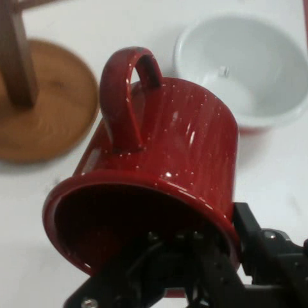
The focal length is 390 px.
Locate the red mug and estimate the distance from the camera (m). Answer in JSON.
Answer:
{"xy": [157, 180], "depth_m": 0.131}

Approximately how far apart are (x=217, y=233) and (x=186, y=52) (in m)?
0.307

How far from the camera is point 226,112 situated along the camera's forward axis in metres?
0.187

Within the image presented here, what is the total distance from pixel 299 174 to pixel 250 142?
0.064m

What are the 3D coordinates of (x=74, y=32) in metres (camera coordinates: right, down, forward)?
(-0.095, -0.146, 0.473)

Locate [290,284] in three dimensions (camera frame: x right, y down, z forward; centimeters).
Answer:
(3.6, 3.5, 10.3)

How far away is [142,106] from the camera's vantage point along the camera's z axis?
168mm

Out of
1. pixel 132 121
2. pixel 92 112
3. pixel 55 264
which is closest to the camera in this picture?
pixel 132 121

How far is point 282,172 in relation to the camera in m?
0.431

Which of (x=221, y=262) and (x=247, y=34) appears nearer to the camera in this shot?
(x=221, y=262)

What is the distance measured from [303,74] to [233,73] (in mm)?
82

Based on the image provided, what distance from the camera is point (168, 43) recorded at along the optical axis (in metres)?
0.488

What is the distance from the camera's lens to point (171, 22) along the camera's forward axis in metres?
0.505

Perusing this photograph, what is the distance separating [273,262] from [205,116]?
0.245 ft

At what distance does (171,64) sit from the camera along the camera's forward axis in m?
0.474

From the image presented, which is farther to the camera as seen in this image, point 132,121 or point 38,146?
point 38,146

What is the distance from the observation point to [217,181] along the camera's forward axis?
15.2 cm

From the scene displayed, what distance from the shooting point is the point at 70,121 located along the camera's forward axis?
412 millimetres
